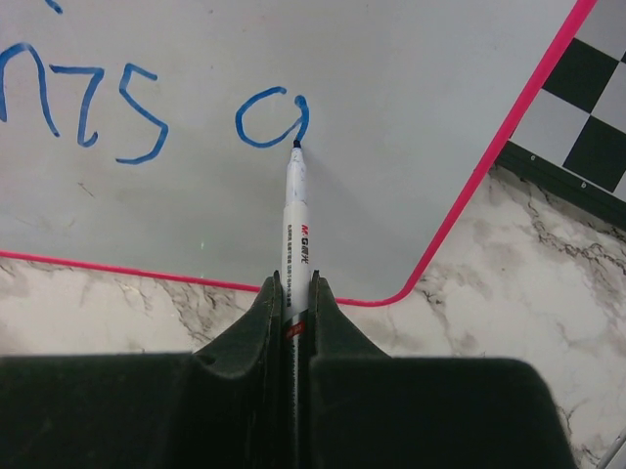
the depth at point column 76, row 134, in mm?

172 millimeters.

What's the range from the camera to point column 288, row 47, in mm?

142 millimeters.

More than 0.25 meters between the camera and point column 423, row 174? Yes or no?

No.

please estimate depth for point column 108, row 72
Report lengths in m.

0.152 meters.

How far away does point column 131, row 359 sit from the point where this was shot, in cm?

3.3 centimeters.

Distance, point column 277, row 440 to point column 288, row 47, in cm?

13.0 centimeters.

